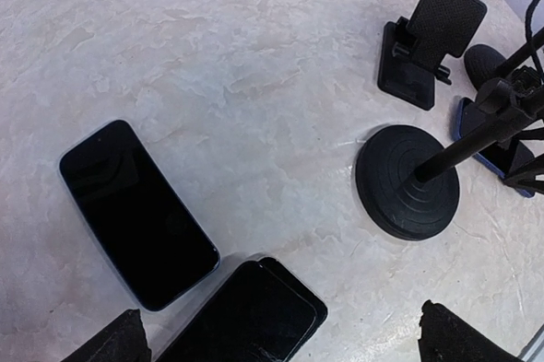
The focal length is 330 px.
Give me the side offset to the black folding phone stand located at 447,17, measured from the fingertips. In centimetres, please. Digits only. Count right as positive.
+16.5
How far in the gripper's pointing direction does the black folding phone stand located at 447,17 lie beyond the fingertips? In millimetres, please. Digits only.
242
